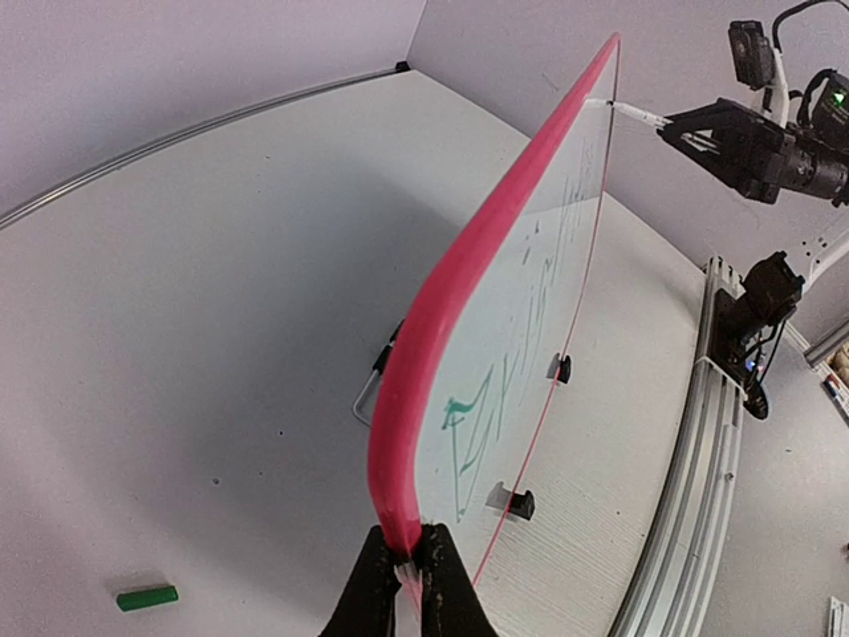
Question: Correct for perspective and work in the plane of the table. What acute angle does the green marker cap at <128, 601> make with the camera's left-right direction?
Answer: about 26°

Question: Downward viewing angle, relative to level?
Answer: about 49°

